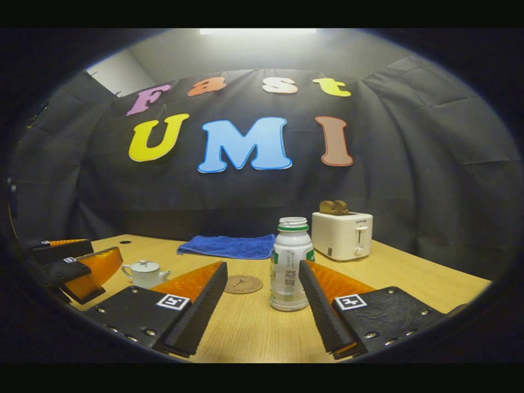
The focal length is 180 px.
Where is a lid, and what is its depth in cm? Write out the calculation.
Location: (293, 224)
Edges: (278, 224), (307, 224)
Apparent span = 307 - 278 = 29 px
True span ≈ 3.6 cm
Distance = focal length · true span / apparent span = 180 · 3.6 / 29 = 22.3 cm
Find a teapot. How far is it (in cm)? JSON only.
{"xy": [147, 276], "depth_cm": 26.4}
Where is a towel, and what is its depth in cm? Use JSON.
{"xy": [227, 247], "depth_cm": 58.8}
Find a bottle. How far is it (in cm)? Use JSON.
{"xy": [293, 249], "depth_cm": 21.3}
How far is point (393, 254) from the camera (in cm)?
44.8
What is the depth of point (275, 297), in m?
0.236
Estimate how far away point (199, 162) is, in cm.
71.9
